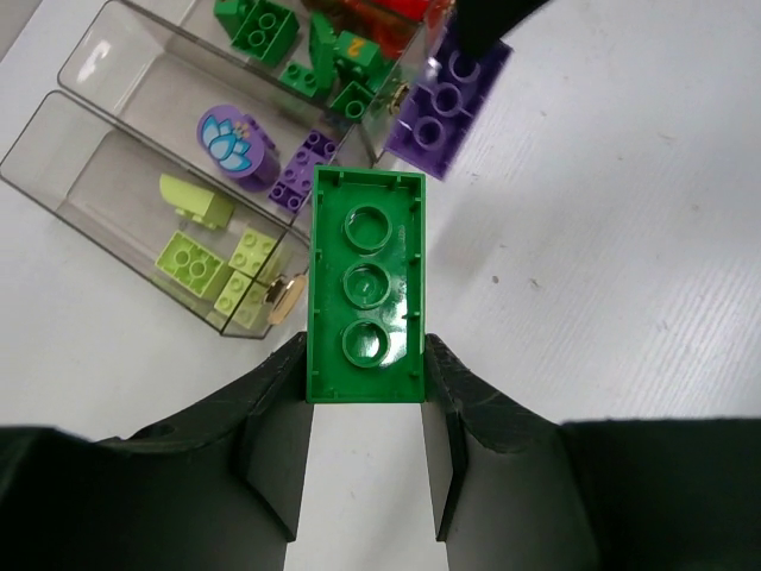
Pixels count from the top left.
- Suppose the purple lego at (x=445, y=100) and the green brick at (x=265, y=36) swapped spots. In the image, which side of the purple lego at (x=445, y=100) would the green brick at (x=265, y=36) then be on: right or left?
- Right
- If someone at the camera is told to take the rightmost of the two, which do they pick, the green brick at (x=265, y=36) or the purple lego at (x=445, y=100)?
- The purple lego
